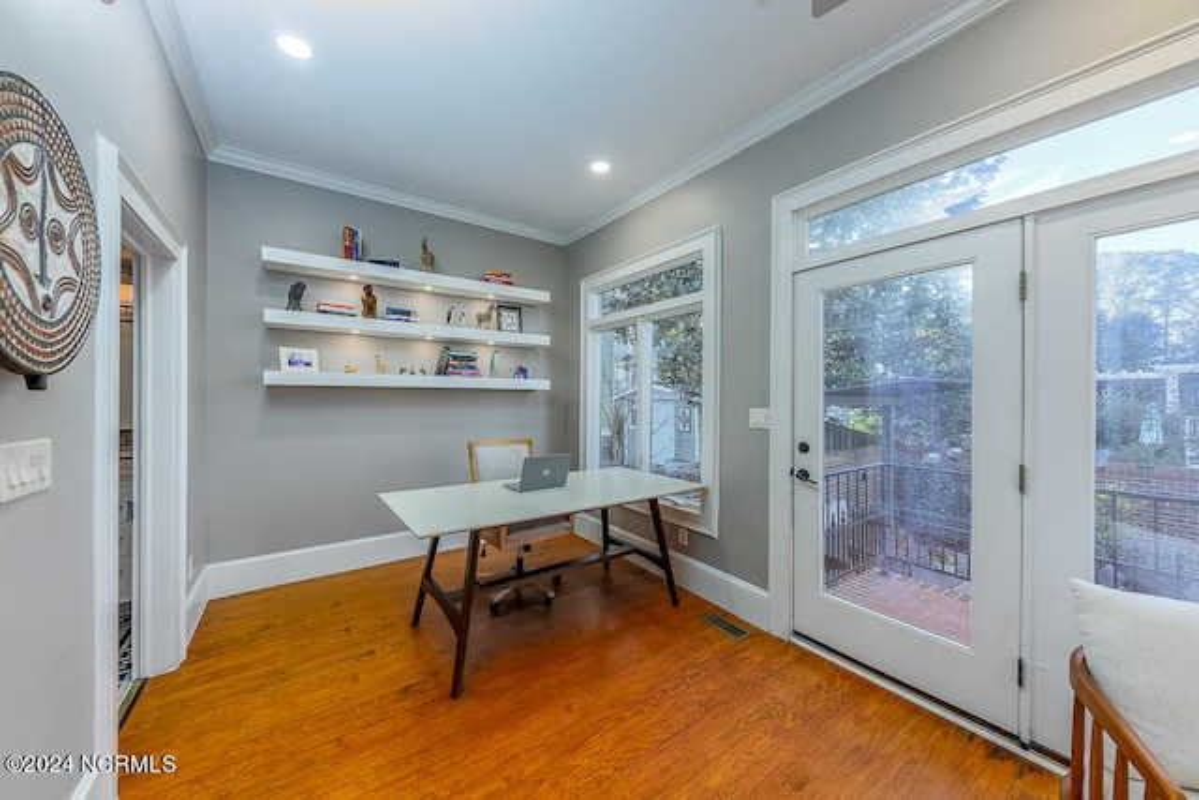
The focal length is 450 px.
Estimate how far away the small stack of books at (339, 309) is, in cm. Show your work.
Endpoints: (316, 306), (356, 311)
Actual size ≈ 29.0 cm
Size in the image = √((356 − 316)² + (311 − 306)²) = 40 px
Distance = focal length × actual size / size in the image = 450 × 29.0 / 40 = 326.2 cm
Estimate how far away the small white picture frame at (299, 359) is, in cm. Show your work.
Endpoints: (278, 358), (319, 360)
Actual size ≈ 28.1 cm
Size in the image = √((319 − 278)² + (360 − 358)²) = 41 px
Distance = focal length × actual size / size in the image = 450 × 28.1 / 41 = 308.4 cm
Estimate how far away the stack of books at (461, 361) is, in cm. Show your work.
Endpoints: (435, 372), (481, 372)
Actual size ≈ 38.5 cm
Size in the image = 481 − 435 = 46 px
Distance = focal length × actual size / size in the image = 450 × 38.5 / 46 = 376.6 cm
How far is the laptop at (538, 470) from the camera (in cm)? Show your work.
Endpoints: (505, 485), (567, 479)
Actual size ≈ 37.4 cm
Size in the image = √((567 − 505)² + (485 − 479)²) = 62 px
Distance = focal length × actual size / size in the image = 450 × 37.4 / 62 = 271.5 cm
